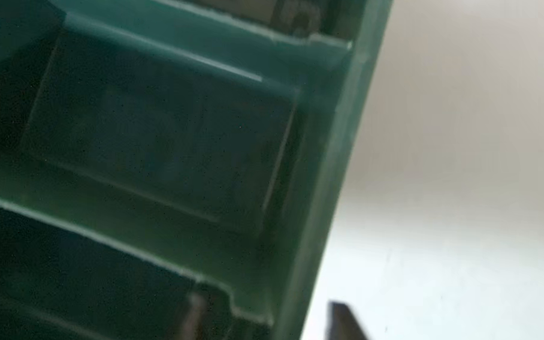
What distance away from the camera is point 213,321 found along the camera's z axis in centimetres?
17.1

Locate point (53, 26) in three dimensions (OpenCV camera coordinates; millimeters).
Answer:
(-92, -56, 160)

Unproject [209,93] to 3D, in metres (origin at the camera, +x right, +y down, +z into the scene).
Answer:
(-0.027, -0.031, 0.170)

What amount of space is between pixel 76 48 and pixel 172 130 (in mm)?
55

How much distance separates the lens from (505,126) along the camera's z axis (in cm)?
17.1

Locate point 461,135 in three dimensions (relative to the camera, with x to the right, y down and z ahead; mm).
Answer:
(80, -15, 172)

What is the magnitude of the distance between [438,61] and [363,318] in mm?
104

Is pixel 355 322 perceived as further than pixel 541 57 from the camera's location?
No

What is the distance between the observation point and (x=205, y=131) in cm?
17.0

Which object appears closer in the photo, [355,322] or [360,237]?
[355,322]

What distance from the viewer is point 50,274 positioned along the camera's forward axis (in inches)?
6.73

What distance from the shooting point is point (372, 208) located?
0.565 feet

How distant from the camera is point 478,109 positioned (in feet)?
0.562

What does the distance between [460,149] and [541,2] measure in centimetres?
7.2

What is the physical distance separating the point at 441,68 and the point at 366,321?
0.337 feet

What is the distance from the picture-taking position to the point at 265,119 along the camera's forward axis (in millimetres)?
170

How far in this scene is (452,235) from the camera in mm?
173

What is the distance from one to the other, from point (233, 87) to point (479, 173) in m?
0.108

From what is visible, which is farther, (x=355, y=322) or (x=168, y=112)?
(x=168, y=112)

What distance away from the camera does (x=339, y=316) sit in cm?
9.3

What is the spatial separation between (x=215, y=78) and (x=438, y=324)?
129mm
